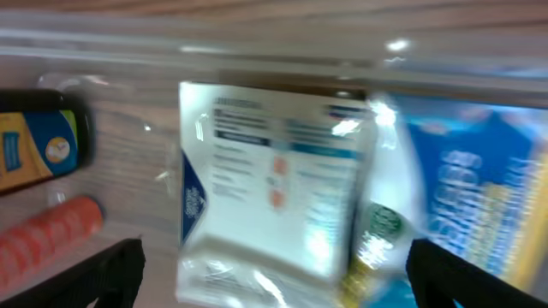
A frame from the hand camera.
Prompt: Check whether the white box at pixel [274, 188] sits less than 70 mm away from the jaw tips. Return a boolean.
Response: True

Prompt: Operator question: is the red bottle to the gripper's left in this view? Return a boolean.
Response: True

Prompt: Give me the in-plane correction for aiming the gripper at the yellow label. Give it in millimeters. A rough figure will do.
Response: Left by 129 mm / up by 13 mm.

Prompt: Forward distance along the approach axis, fingertips to the red bottle, in millimeters? A rough figure will do.
Response: 49 mm.

Prompt: How much does the wrist need to advance for the fingertips to be even with the yellow label, in millimeters? A rough figure will do.
Response: 63 mm.

